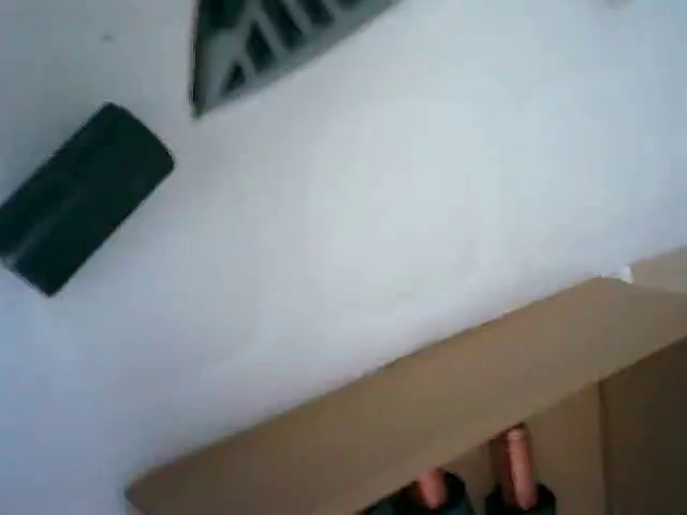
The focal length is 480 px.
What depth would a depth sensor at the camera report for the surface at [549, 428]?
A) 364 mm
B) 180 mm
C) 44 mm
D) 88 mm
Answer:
B
